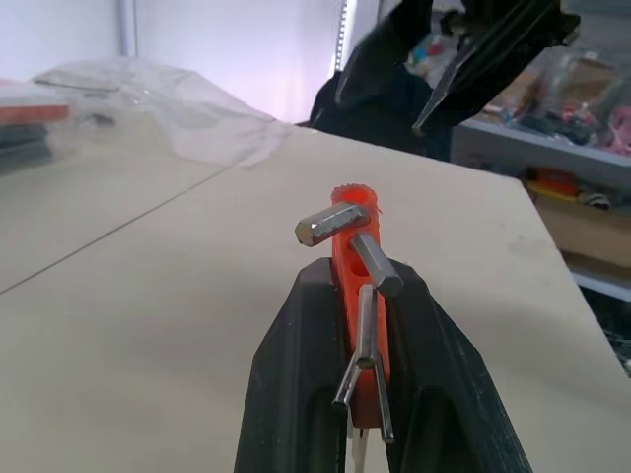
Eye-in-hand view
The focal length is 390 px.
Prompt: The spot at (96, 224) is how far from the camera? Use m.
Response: 0.30 meters

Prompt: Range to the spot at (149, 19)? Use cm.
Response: 92 centimeters

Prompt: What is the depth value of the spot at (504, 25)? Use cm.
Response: 14 centimeters

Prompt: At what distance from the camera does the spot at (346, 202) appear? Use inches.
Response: 3 inches

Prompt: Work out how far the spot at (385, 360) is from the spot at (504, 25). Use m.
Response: 0.14 meters

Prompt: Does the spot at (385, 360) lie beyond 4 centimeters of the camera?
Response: yes

